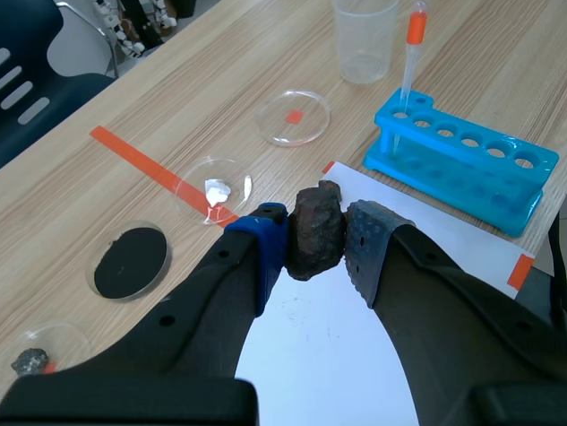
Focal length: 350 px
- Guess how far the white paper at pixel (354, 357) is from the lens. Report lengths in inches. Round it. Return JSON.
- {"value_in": 11}
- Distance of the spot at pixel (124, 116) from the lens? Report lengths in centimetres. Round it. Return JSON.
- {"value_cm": 51}
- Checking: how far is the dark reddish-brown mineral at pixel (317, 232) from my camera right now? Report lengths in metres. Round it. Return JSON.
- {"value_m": 0.13}
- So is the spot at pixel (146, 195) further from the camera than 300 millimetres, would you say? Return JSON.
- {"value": true}
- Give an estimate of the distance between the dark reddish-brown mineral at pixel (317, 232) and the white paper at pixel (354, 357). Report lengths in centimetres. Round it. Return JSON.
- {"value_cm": 20}
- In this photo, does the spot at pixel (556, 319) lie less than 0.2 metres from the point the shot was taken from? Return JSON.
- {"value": false}
